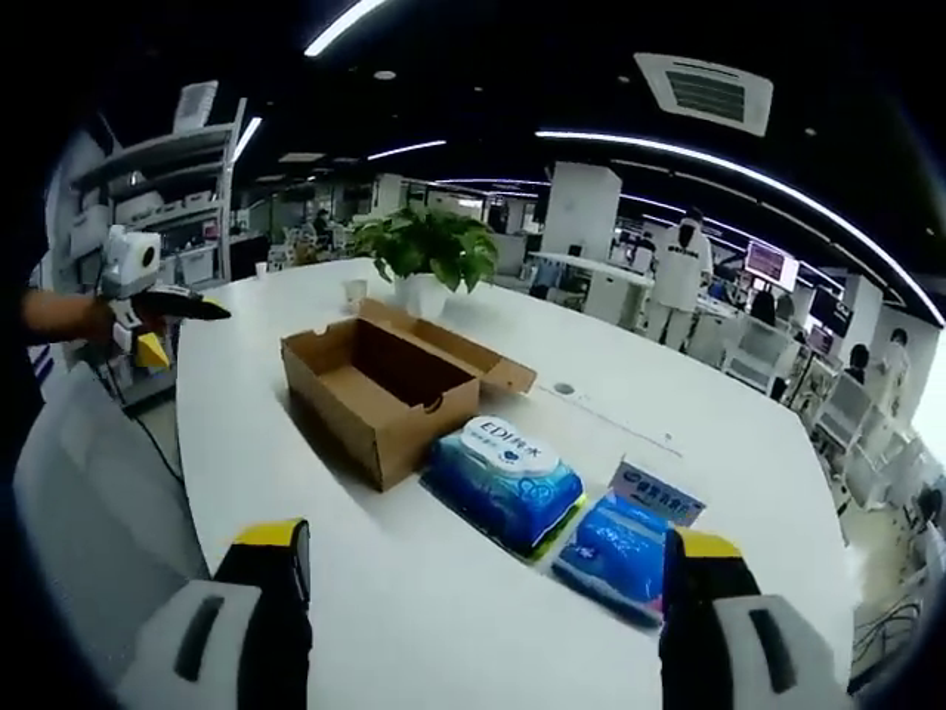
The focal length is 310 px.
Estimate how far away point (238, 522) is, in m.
0.225
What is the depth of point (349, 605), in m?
0.193
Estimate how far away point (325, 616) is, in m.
0.178
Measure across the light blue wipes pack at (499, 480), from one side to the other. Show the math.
Real span ≈ 10.8 cm
Edges: (468, 520), (533, 439)
Span in pixels = √((533 - 468)² + (520 - 439)²) = 104 px
